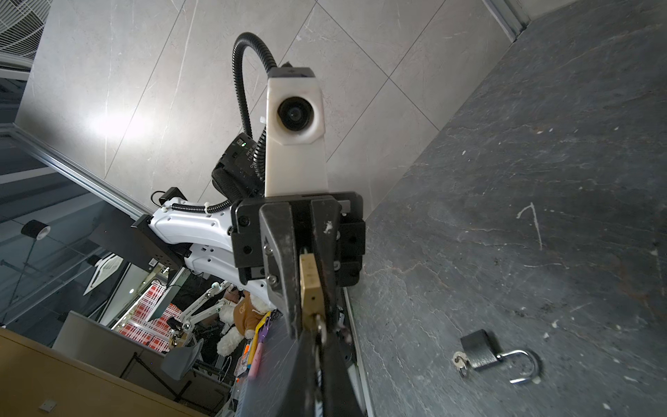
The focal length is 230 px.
(1) Can you confirm the black steel-shackled padlock lies to the right of the end effector? (Y/N)
Solution: Y
(2) Say whether I should move up or down, in my camera's view, to point at the black steel-shackled padlock.
Solution: Move the hand down.
